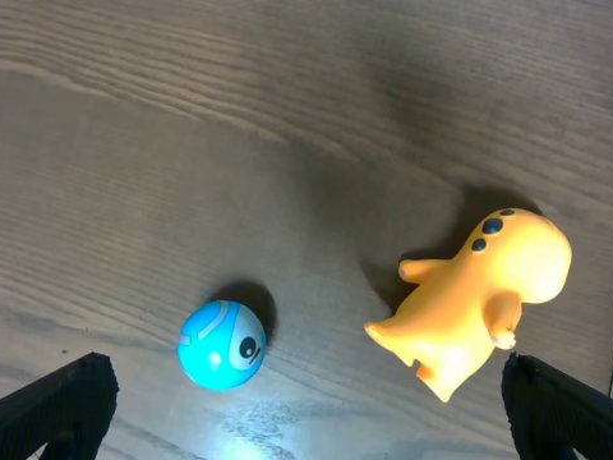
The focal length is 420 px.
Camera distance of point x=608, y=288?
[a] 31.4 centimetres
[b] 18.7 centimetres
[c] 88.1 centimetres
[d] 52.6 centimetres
a
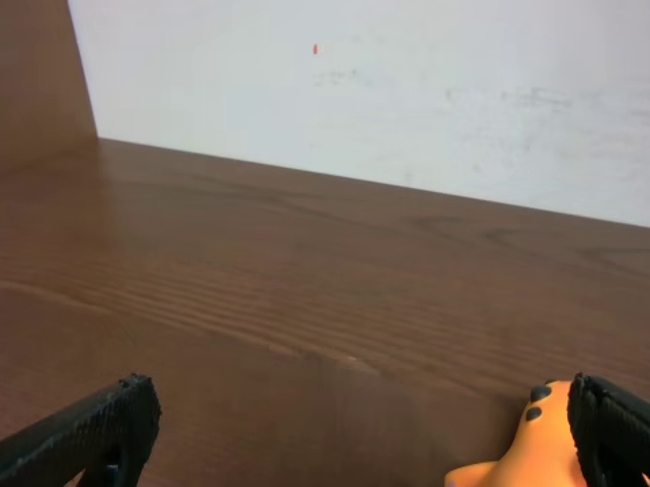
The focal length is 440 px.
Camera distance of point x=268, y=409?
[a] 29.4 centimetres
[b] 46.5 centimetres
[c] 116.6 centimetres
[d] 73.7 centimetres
a
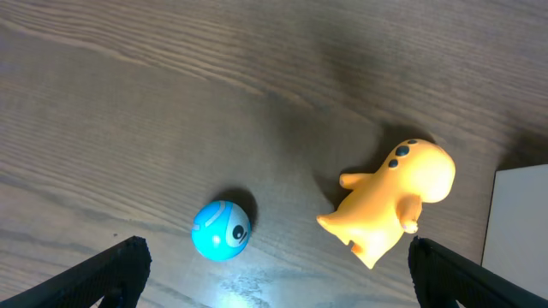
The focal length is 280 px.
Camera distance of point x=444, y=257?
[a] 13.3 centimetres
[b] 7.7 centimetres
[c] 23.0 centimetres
b
